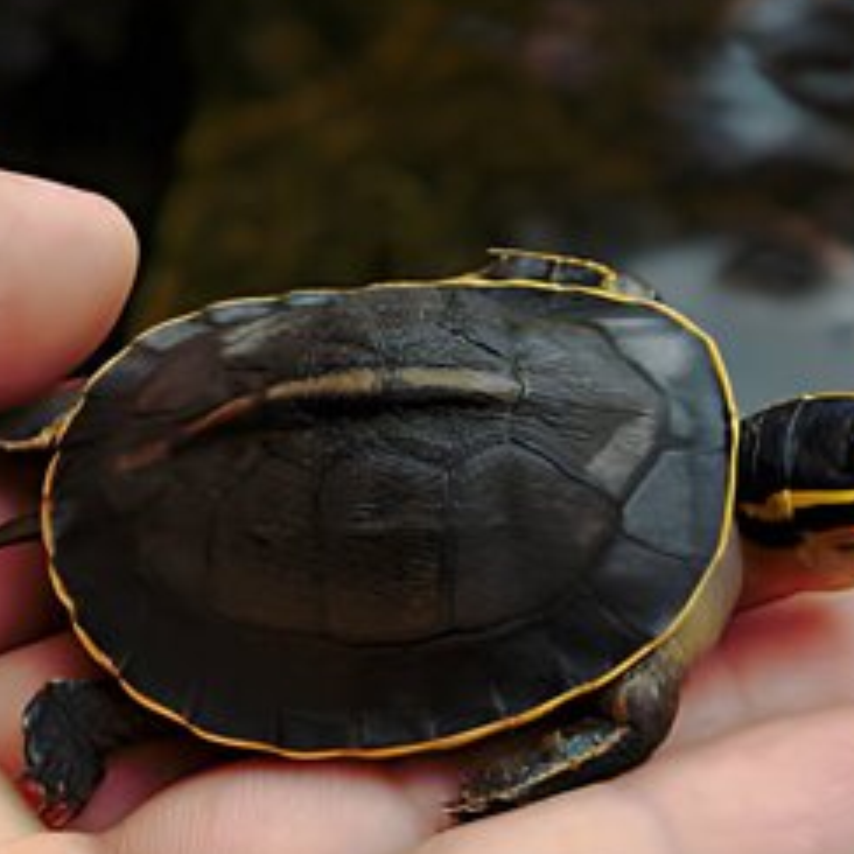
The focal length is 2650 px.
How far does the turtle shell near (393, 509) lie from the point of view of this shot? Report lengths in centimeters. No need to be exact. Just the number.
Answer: 22
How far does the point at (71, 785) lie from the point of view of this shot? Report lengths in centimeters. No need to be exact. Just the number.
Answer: 22
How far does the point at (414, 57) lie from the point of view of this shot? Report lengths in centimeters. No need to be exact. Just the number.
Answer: 32
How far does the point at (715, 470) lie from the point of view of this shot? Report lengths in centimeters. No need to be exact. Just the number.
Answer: 23
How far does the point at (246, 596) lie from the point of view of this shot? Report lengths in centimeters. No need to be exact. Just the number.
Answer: 23
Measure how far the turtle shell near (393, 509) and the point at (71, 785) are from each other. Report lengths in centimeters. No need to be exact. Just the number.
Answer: 4
